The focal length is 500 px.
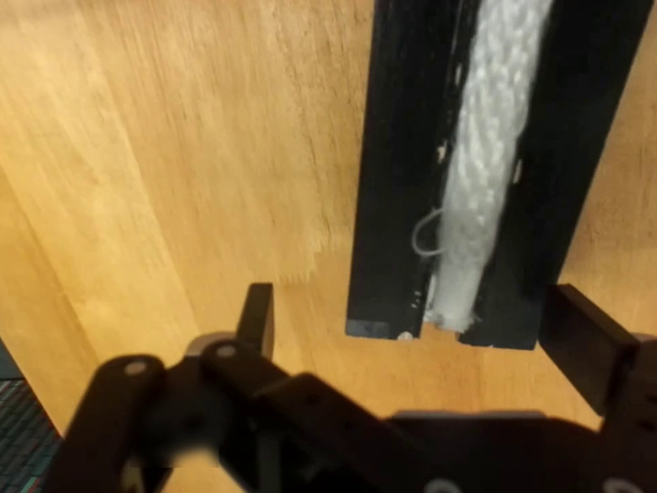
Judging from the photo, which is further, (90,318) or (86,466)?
(90,318)

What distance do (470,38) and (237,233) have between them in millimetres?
149

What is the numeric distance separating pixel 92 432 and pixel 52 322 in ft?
0.825

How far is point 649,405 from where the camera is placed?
91 mm

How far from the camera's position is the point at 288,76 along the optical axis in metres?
0.205

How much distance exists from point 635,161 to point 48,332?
32.5 cm

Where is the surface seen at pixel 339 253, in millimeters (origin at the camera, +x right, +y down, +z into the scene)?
(5, 3, 241)

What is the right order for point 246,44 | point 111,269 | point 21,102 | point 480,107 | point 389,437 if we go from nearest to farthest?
point 389,437, point 480,107, point 246,44, point 21,102, point 111,269

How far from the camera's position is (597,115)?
136 millimetres

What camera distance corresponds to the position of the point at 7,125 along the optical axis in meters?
0.241

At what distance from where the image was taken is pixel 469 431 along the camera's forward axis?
0.092 meters

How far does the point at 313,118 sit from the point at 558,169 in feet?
0.338

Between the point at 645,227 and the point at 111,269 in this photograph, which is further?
the point at 111,269

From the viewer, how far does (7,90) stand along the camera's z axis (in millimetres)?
232

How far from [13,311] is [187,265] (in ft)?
0.429

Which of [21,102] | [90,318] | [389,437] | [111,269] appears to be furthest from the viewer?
[90,318]

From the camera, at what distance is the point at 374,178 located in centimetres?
15.6

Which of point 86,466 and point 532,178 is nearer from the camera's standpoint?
point 86,466

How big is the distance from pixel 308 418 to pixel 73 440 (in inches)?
1.60

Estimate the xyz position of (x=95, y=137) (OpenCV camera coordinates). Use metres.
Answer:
(-0.110, -0.052, 0.235)

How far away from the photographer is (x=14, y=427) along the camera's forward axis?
1048 mm

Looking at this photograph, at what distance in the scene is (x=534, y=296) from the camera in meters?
0.167

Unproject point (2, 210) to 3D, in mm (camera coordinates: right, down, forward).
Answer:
(-176, -19, 268)
